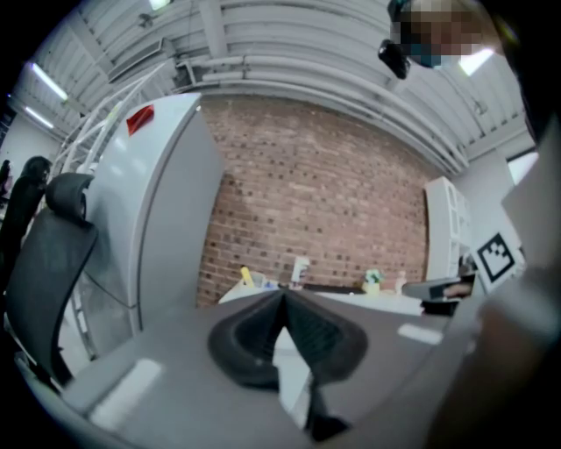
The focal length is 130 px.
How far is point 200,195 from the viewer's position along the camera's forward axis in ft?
2.109

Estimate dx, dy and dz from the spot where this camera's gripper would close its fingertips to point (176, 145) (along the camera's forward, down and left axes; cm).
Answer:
(26.2, -35.0, 39.8)

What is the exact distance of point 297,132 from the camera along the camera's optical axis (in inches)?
41.01

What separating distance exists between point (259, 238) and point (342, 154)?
1.013 metres

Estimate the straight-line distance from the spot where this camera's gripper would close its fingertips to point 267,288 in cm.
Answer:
64.5

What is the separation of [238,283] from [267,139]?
1102 mm

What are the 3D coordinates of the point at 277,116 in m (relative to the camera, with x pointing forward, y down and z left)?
(1.060, -1.040, 0.036)

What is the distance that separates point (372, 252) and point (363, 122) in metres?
1.443

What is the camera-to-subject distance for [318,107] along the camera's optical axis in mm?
1127

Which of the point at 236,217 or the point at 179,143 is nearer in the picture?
the point at 179,143

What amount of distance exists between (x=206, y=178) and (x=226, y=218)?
1.038 ft

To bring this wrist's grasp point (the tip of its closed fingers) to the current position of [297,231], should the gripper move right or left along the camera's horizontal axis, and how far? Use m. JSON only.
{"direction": "right", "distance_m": 0.107}

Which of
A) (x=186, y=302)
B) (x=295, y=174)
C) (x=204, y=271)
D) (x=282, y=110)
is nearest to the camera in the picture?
(x=186, y=302)

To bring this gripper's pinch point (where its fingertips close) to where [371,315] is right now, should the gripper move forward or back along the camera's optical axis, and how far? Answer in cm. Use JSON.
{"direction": "back", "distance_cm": 6.0}

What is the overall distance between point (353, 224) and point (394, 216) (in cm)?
48.2

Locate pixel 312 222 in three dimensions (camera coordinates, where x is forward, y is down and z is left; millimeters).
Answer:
(931, -15, -225)

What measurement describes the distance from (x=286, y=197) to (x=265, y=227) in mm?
264

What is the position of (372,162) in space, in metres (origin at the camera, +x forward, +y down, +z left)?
(1.065, -0.600, -0.891)

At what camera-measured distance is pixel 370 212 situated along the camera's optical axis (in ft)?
3.220

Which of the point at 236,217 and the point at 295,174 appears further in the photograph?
the point at 295,174

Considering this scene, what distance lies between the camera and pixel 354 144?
1078 millimetres

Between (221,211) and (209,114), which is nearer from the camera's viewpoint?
(221,211)

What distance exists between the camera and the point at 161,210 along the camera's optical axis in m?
0.386

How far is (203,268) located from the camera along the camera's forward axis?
827 mm

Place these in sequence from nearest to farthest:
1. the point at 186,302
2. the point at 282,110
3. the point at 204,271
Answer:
the point at 186,302, the point at 204,271, the point at 282,110

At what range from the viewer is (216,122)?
3.309 ft

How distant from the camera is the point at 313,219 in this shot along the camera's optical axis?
0.934 m
